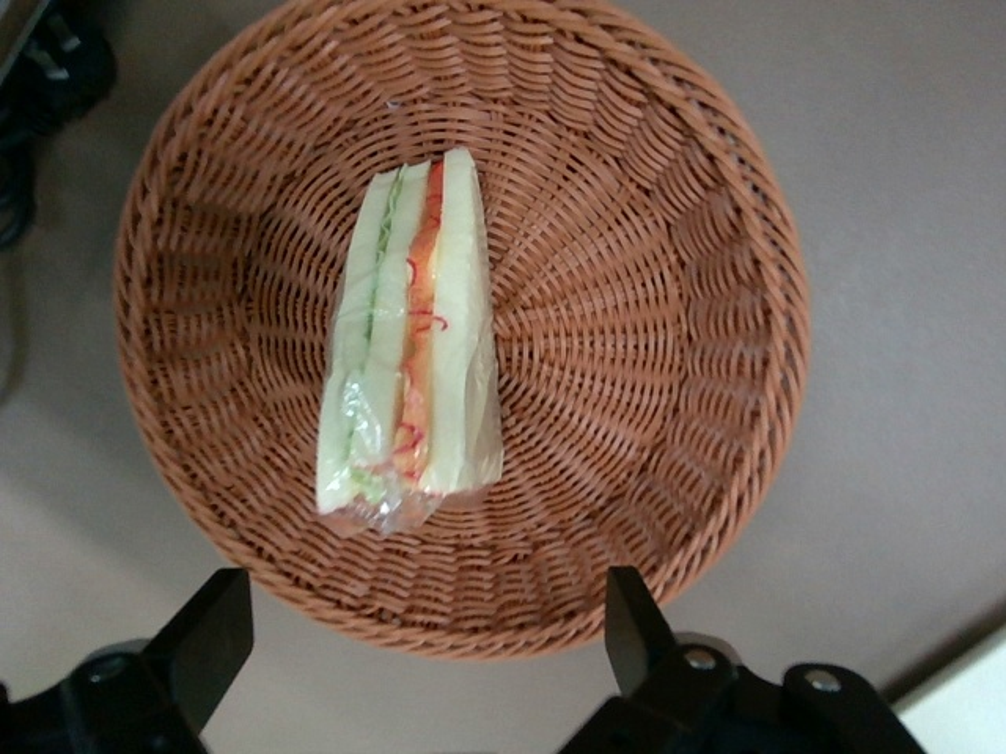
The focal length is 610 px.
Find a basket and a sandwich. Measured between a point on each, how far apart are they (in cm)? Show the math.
Basket: pixel (692, 314), depth: about 27.7 cm
Sandwich: pixel (411, 363), depth: about 20.2 cm
Difference across the image: about 11.8 cm
Depth difference = 27.7 - 20.2 = 7.5 cm
Distance = sqrt(difference across the image^2 + depth difference^2) = sqrt(11.8^2 + 7.5^2) = 14.0 cm
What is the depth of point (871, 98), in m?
0.260
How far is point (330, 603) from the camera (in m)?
0.294
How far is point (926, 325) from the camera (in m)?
0.280
